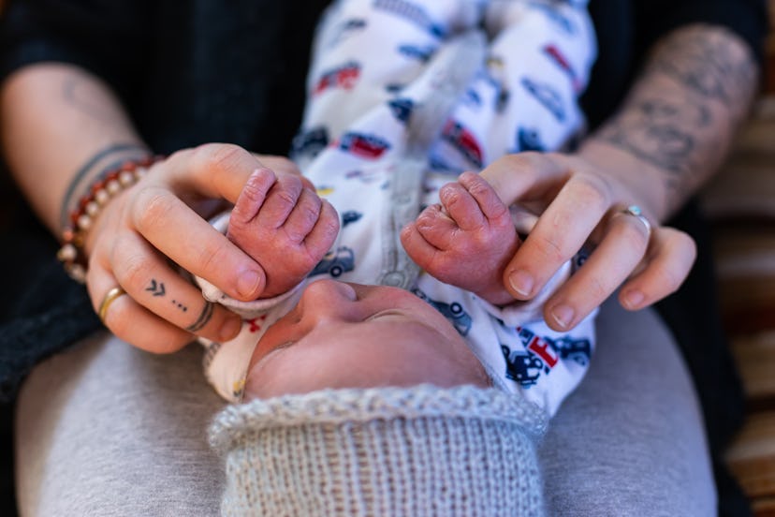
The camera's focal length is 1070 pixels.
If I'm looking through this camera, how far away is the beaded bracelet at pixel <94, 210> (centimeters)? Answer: 42.9 cm
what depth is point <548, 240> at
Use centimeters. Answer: 35.0 cm
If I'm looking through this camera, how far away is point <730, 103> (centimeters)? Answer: 51.1 cm
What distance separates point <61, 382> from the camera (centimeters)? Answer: 41.6 cm
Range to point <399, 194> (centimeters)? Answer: 39.3 cm
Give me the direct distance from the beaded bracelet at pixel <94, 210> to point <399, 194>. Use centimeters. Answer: 12.7 cm
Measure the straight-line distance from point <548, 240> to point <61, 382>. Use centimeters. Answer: 19.8 cm
